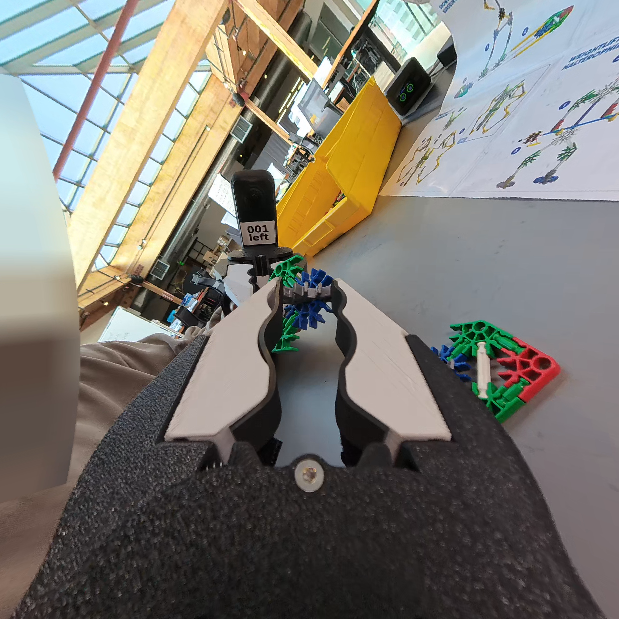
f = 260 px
In the depth comparison of the worktop at (469, 268) and the grey connector at (306, 290), the closer one is the grey connector.
The camera depth at the red-green assembly at (502, 368) is 5.6 in.
The distance from the camera to the spot at (393, 228) comes out to 13.1 in.
